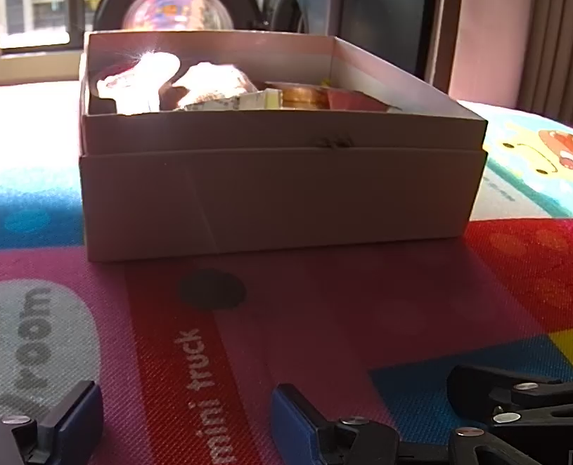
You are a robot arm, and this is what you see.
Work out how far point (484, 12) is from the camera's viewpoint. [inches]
About 25.0 inches.
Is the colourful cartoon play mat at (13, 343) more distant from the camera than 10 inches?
No.
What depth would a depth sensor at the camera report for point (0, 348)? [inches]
About 6.7 inches.
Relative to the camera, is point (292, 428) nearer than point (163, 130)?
Yes.
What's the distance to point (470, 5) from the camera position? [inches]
About 25.4 inches.
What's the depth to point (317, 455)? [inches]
About 3.9 inches.
